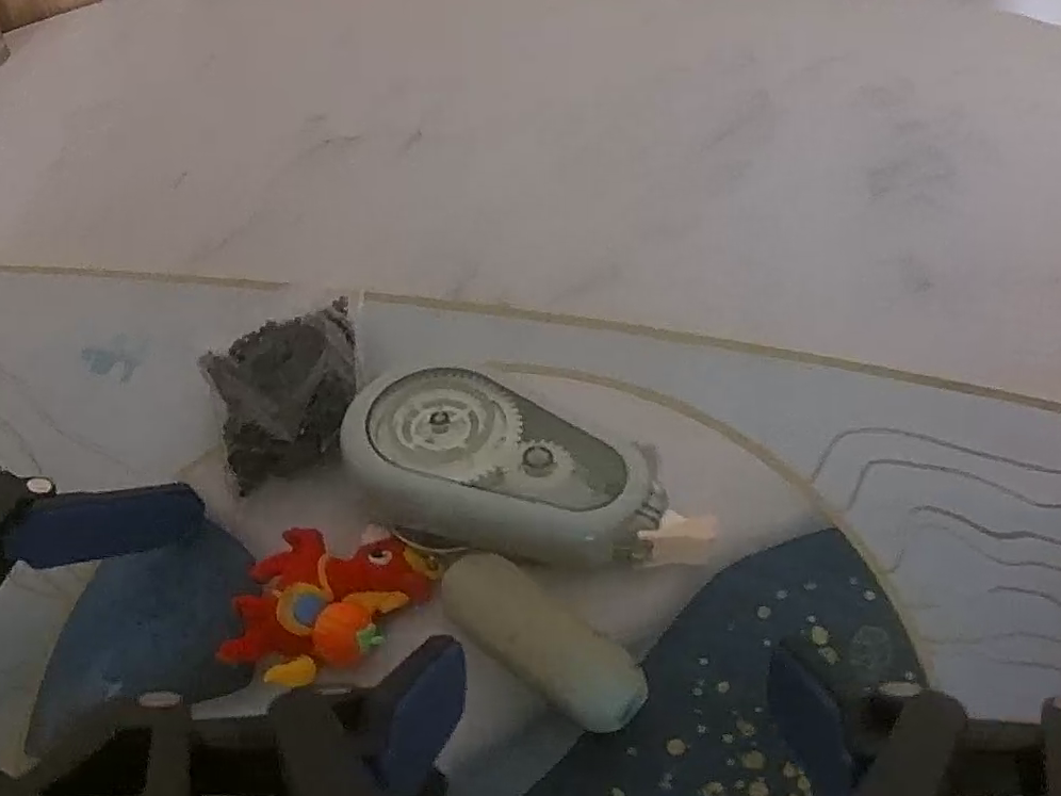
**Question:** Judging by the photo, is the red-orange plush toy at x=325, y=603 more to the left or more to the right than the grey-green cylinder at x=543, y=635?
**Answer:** left

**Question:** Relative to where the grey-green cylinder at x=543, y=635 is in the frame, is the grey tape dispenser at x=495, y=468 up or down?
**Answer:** up

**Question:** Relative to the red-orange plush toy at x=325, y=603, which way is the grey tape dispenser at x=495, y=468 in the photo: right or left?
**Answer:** right

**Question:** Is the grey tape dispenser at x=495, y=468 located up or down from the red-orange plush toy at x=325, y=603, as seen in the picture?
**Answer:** up

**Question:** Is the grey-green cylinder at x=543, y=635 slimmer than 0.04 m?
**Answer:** yes

